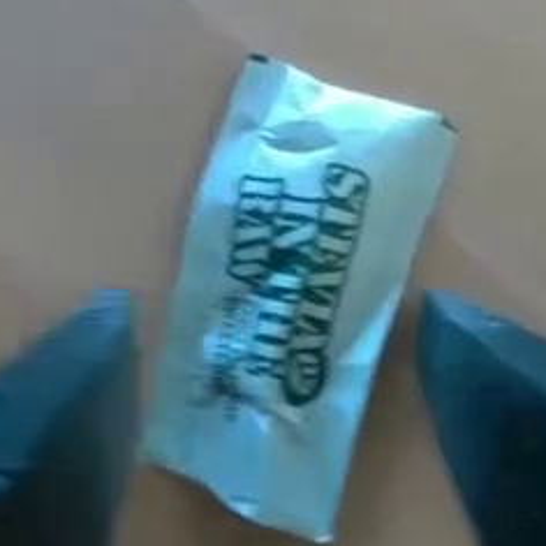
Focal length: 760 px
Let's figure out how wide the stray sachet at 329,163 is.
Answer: 0.026 metres
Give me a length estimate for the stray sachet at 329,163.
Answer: 0.050 metres
